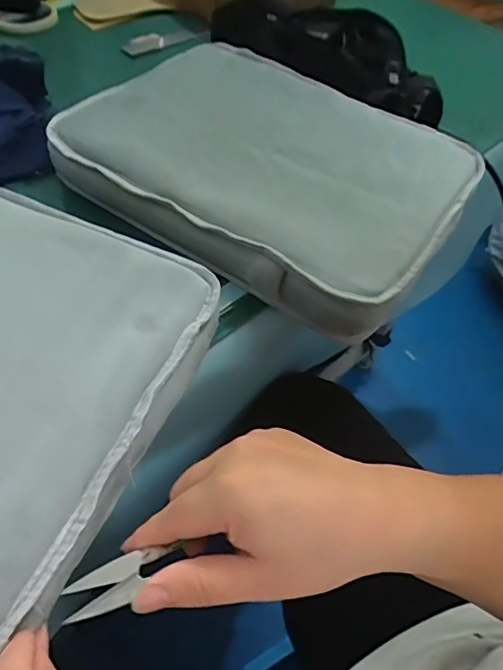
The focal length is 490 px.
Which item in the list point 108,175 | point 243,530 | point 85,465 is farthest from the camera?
point 108,175

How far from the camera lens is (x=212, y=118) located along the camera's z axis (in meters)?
0.489

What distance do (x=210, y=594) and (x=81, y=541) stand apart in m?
0.083

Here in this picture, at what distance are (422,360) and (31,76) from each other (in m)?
1.050

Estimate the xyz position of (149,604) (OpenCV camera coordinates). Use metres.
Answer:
(-0.047, 0.123, 0.225)

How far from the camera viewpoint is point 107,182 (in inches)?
17.22

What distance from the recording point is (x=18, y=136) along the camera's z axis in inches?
19.21

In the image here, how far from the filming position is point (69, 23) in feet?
2.205

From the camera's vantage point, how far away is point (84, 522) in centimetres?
26.0

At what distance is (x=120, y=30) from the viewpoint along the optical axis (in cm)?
67.8

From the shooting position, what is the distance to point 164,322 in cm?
33.3

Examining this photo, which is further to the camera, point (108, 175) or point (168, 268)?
point (108, 175)

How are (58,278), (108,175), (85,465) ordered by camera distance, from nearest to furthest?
(85,465) < (58,278) < (108,175)

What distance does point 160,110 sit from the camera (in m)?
0.489

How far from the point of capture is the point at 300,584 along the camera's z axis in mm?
224

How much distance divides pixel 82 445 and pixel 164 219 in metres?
0.214

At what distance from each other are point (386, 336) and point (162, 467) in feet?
2.812

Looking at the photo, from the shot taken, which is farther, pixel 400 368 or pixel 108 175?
pixel 400 368

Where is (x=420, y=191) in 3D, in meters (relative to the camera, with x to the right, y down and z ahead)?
(0.153, -0.131, 0.446)

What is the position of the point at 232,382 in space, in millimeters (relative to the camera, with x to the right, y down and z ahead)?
(-16, 41, 420)

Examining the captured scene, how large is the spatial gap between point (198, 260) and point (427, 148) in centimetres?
24.9

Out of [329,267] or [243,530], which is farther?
[329,267]

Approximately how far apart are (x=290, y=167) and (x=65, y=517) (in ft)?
1.132
